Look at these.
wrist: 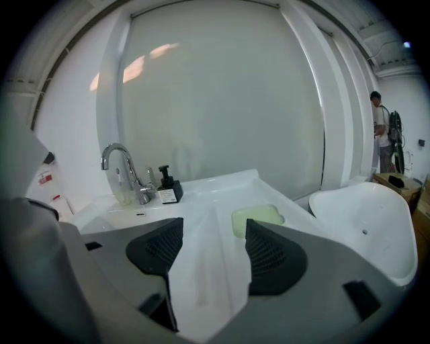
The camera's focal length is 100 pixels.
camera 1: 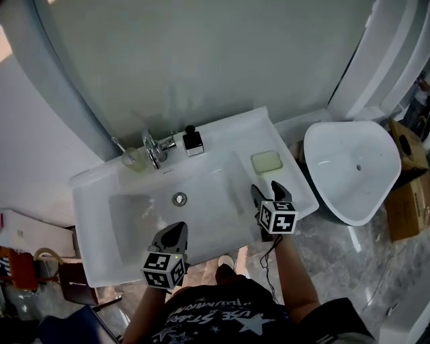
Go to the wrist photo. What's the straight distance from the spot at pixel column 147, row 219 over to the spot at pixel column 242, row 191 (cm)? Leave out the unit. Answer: 39.2
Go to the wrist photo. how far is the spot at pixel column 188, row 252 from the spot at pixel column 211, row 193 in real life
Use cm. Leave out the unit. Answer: 23.3
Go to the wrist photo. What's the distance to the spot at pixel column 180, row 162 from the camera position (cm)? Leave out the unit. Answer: 54.8
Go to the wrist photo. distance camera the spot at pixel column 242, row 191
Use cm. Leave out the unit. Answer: 38.0
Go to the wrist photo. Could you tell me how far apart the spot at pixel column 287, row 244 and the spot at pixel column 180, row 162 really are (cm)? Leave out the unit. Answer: 56.5
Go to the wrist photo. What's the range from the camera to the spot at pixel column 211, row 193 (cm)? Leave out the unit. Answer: 41.2
